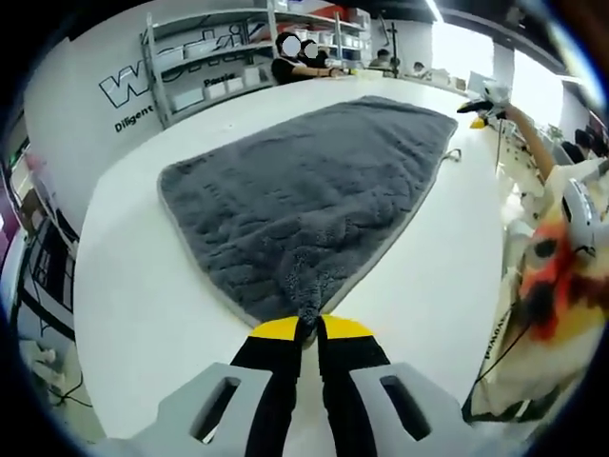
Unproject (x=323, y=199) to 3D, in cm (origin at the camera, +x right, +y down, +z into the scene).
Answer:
(1.5, -2.8, 19.7)

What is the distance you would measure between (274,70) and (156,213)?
1750mm

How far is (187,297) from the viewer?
14.1 cm

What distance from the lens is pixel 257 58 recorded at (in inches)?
84.61

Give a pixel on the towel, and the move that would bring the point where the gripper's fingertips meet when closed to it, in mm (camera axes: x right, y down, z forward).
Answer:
(314, 186), offset (10, -96, 91)

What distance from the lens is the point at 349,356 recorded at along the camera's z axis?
7.1cm

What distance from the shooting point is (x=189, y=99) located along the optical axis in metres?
1.670

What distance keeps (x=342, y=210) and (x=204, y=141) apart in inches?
16.33

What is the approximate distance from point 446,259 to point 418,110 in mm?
515

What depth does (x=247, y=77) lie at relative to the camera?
1987 mm

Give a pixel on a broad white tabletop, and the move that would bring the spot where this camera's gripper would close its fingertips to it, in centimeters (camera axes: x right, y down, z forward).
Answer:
(143, 286), offset (-16.5, 0.8, 2.4)

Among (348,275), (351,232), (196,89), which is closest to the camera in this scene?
(348,275)

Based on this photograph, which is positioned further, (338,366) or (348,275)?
(348,275)

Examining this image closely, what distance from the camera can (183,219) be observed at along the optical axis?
0.199 m

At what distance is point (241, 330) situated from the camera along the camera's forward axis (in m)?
0.122

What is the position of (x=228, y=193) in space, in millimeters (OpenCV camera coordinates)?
(-92, -40, 220)

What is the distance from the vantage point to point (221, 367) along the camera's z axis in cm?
6.2

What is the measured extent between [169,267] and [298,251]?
0.132 meters

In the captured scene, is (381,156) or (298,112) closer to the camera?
(381,156)
